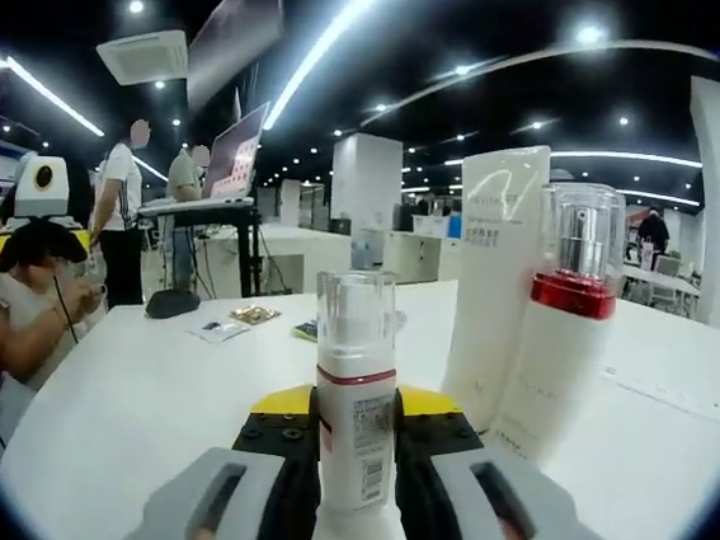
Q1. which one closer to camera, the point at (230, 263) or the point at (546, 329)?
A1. the point at (546, 329)

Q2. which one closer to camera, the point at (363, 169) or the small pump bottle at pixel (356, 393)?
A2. the small pump bottle at pixel (356, 393)

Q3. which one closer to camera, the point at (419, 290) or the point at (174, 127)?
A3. the point at (419, 290)

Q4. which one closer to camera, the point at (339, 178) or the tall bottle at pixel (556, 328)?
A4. the tall bottle at pixel (556, 328)

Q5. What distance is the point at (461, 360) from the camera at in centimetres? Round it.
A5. about 14 cm

